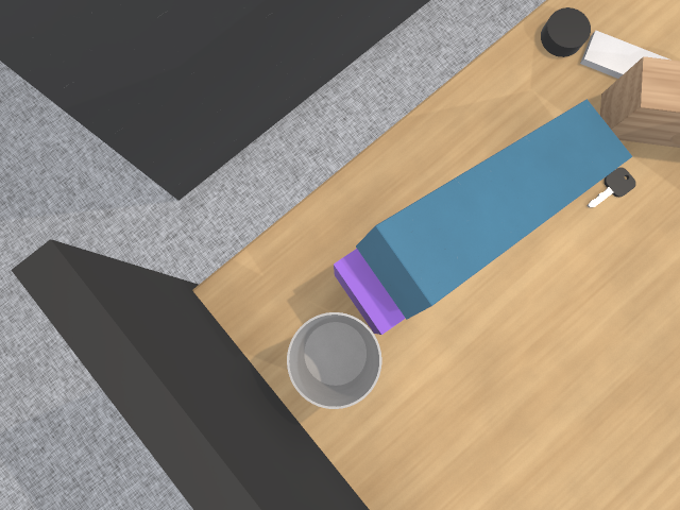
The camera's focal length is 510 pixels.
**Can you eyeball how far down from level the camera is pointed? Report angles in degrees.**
82 deg

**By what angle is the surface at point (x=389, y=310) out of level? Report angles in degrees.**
0 deg

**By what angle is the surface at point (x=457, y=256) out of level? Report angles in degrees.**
22 deg

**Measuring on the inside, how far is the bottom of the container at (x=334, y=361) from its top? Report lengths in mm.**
77 millimeters

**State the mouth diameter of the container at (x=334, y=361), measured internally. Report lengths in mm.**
54 millimeters

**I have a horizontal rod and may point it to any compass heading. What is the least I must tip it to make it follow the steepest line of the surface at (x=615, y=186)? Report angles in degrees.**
2 deg

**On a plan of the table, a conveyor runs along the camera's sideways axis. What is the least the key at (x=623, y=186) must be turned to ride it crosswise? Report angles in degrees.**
53 deg

